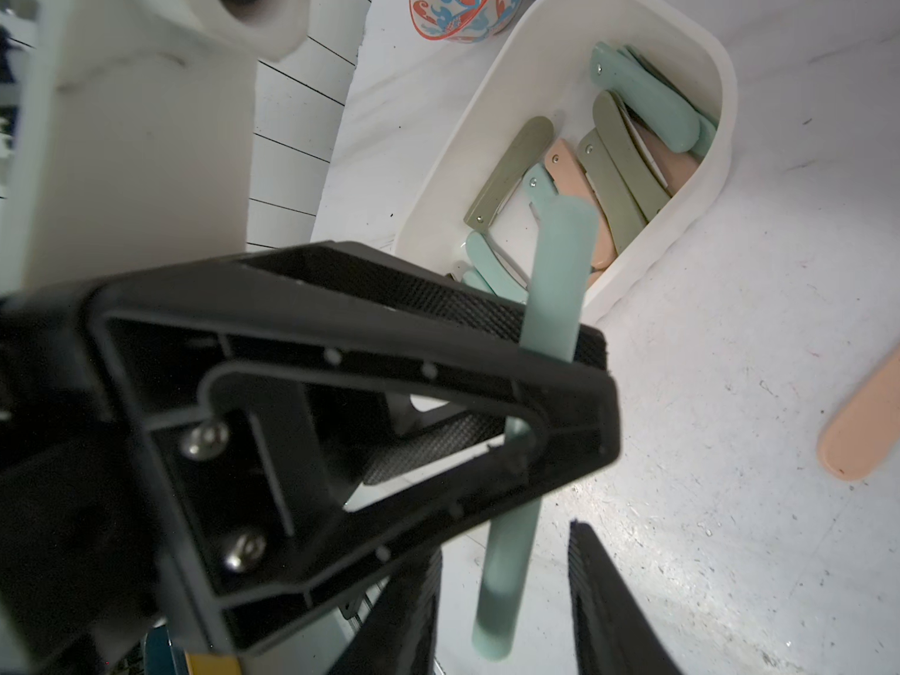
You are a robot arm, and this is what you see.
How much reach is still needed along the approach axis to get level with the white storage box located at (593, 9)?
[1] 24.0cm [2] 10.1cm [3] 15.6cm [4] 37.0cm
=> 1
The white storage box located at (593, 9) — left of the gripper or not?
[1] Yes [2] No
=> 2
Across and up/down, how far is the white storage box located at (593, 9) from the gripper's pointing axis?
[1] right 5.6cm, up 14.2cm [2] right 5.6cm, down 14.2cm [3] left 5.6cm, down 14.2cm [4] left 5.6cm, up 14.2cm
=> 1
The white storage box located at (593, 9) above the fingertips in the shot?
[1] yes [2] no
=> 1
